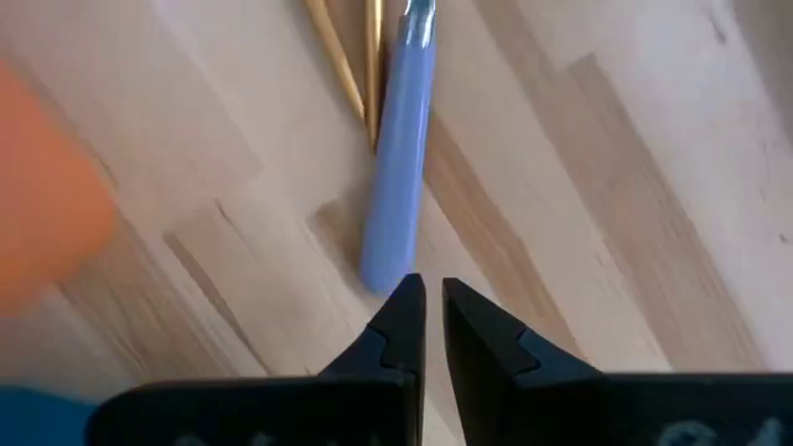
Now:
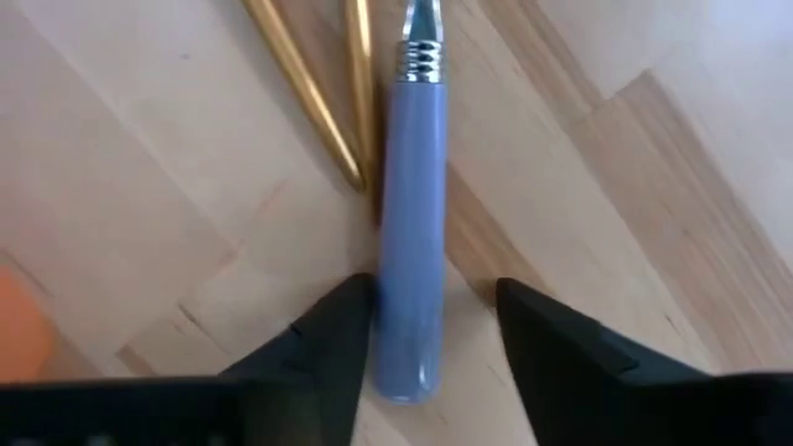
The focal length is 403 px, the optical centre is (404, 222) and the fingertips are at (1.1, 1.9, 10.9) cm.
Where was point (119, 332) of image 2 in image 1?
[169, 224]
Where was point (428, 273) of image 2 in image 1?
[408, 191]
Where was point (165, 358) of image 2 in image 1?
[202, 247]
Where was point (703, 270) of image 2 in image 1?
[624, 216]
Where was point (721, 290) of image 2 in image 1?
[639, 238]
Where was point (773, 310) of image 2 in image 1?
[678, 255]
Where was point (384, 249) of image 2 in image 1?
[377, 172]
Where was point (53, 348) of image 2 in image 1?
[118, 230]
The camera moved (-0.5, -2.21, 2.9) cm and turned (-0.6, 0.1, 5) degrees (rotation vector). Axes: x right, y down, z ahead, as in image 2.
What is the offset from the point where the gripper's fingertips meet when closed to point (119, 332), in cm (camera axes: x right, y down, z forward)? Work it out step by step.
Same point in image 1: (169, 224)
Lens distortion: small
Without the rotation = (169, 224) rotated by (0.6, -0.1, -5) degrees = (169, 240)
Parallax in y = 240 - 332 = -92 px
Pixels from centre = 240 - 222 = 18 px
Depth = (focal length * move down - pixels from centre * move ahead) / parallax = (403 * (-2.21) - 18 * 2.9) / (-92) = (-890.63 - 52.2) / (-92) = -942.83 / (-92) = 10.2 cm
Right of the camera = (x - centre x) * depth / focal length = (119 - 404) * 10.2 / 403 = -7.2 cm
Down from the camera = (y - centre y) * depth / focal length = (332 - 222) * 10.2 / 403 = 2.8 cm
Offset = (right, down, depth) - fingertips = (-7.2, 2.8, 10.2) - (1.1, 1.9, 10.9) = (-8.3, 0.9, -0.7) cm
Is that point where the fingertips would close? no
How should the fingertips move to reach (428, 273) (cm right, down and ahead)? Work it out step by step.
Same point in image 1: (408, 191)
Lens distortion: small
Without the rotation = (408, 191) rotated by (0.6, -0.1, -5) degrees = (404, 187)
Parallax in y = 187 - 273 = -86 px
Pixels from centre = 187 - 222 = -35 px
Depth = (focal length * move down - pixels from centre * move ahead) / parallax = (403 * (-2.21) - (-35) * 2.9) / (-86) = (-890.63 - (-101.5)) / (-86) = -789.13 / (-86) = 9.2 cm
Right of the camera = (x - centre x) * depth / focal length = (428 - 404) * 9.2 / 403 = 0.5 cm
Down from the camera = (y - centre y) * depth / focal length = (273 - 222) * 9.2 / 403 = 1.2 cm
Offset = (right, down, depth) - fingertips = (0.5, 1.2, 9.2) - (1.1, 1.9, 10.9) = (-0.6, -0.7, -1.7) cm
Is that point where the fingertips would close? maybe
